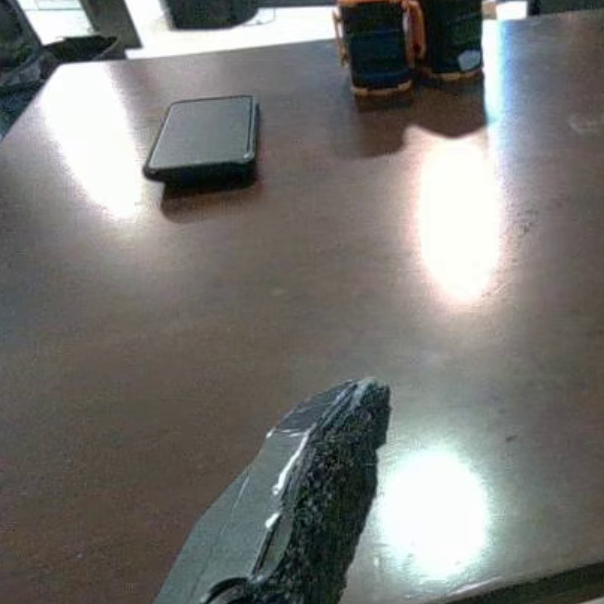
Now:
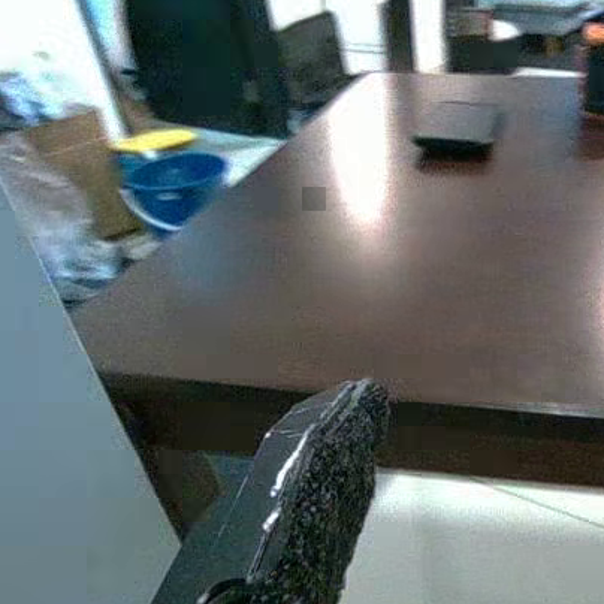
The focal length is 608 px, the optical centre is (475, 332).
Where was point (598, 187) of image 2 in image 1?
[404, 192]
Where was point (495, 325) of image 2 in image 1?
hidden
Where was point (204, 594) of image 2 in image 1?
on the gripper
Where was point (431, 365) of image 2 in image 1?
hidden
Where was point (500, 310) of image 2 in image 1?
hidden
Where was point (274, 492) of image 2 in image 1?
on the gripper
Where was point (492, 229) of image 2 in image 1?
[293, 287]
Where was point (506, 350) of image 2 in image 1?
hidden
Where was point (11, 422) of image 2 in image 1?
out of view
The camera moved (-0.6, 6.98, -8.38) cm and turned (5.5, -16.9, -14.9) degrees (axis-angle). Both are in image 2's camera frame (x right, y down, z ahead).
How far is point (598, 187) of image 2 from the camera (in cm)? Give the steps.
Same point in image 1: (404, 192)
Lens distortion: small
Without the rotation = (404, 192) rotated by (-5.5, 16.9, 14.9) degrees = (614, 260)
Parallax in y = 260 - 187 = 73 px
Pixels from centre = 260 - 332 = -72 px
Depth = (focal length × move down - pixels from centre × move ahead) / parallax = (608 × 6.98 - (-72) × (-8.38)) / 73 = (4243.84 - 603.36) / 73 = 3640.48 / 73 = 49.9 cm
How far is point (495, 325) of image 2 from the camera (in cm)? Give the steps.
Same point in image 1: hidden, so can't triangulate
Depth ≈ 33.5 cm
